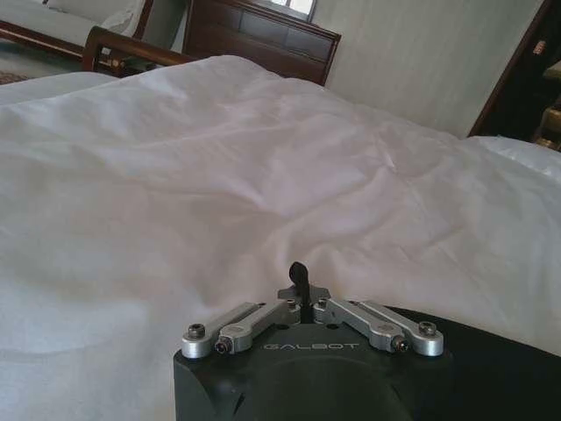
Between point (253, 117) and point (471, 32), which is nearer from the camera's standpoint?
point (253, 117)

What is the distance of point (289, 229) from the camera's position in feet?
1.059

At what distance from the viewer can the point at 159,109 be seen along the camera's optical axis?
0.478 metres

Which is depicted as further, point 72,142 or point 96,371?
point 72,142

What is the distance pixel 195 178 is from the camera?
1.092ft

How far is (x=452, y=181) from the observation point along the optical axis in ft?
2.163

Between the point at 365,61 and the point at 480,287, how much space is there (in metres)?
3.231

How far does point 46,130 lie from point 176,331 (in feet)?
0.789

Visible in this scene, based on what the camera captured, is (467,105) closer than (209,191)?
No

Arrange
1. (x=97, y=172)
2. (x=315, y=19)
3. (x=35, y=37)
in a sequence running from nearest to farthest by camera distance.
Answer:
1. (x=97, y=172)
2. (x=35, y=37)
3. (x=315, y=19)

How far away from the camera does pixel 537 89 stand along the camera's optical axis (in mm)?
3016

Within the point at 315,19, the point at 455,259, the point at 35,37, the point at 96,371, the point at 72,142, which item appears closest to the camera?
the point at 96,371

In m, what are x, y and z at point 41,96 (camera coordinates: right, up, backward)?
(-0.620, 0.304, -0.883)

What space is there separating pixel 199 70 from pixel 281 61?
6.863ft

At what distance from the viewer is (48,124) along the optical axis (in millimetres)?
314

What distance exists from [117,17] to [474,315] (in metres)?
3.032

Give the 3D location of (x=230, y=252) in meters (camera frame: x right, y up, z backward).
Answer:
(-0.038, -0.028, -0.255)

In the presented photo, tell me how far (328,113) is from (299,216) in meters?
0.554

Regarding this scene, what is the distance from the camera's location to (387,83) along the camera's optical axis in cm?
322.9

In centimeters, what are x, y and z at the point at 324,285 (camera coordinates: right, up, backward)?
(3.1, -5.2, -25.2)

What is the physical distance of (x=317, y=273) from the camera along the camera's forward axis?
0.263 m

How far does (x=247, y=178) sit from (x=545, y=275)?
363 millimetres

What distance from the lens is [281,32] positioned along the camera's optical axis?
2.630 meters
